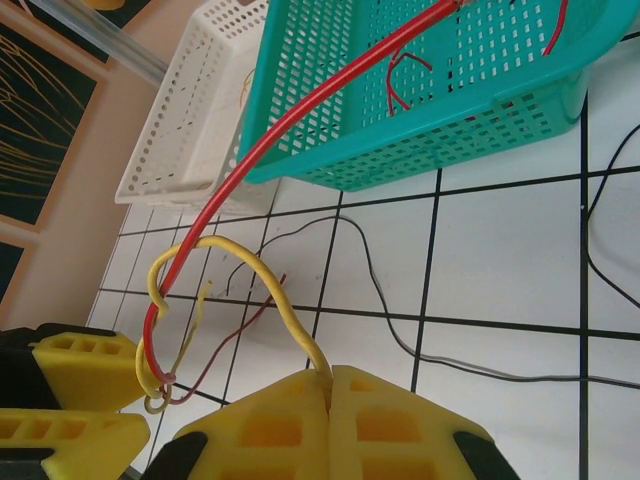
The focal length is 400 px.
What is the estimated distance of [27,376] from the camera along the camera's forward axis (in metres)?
0.20

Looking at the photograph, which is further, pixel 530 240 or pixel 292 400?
pixel 530 240

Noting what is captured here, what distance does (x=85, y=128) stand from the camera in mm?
751

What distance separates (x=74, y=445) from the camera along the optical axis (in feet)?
0.51

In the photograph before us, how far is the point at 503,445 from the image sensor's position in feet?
0.75

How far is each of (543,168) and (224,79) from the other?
21.03 inches

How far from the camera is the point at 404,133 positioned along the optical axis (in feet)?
0.73

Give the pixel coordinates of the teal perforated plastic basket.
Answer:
(451, 126)

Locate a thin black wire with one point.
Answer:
(390, 329)

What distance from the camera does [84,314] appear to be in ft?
2.35

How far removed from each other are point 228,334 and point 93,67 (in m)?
0.66

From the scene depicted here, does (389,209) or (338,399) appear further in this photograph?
(389,209)

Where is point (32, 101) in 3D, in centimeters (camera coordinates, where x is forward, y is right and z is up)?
(68.9, -50.6, 25.1)

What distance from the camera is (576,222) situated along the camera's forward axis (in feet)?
0.80

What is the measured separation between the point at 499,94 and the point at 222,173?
0.877 feet

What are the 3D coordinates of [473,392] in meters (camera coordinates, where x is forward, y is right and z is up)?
(0.247, 0.097, -0.093)

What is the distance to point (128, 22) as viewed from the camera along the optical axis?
755mm

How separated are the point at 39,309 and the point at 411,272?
0.67 m
